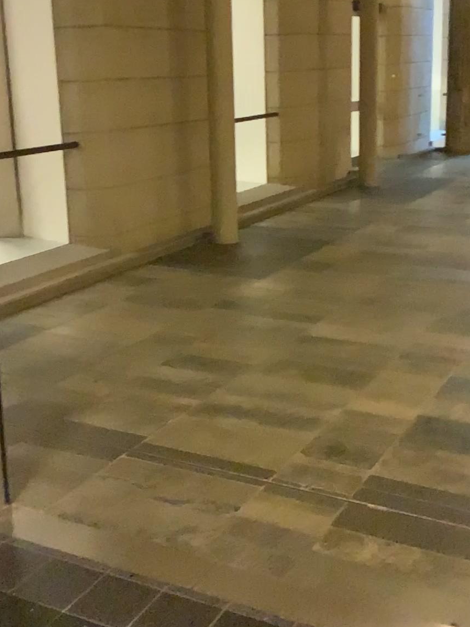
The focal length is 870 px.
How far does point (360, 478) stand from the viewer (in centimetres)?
319

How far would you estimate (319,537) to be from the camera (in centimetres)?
283

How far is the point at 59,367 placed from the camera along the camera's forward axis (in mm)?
4397

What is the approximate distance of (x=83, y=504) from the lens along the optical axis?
120 inches

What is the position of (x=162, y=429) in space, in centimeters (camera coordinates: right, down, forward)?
(-30, 47, 364)

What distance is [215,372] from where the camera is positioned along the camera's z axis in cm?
427

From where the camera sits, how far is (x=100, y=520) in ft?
9.66

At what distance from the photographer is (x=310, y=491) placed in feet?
10.2

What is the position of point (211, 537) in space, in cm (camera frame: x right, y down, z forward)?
(-7, 70, 283)

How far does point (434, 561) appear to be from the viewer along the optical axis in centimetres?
269

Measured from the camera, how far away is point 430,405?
12.5 ft

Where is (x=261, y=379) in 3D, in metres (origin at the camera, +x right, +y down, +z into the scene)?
(0.12, 0.31, 4.15)
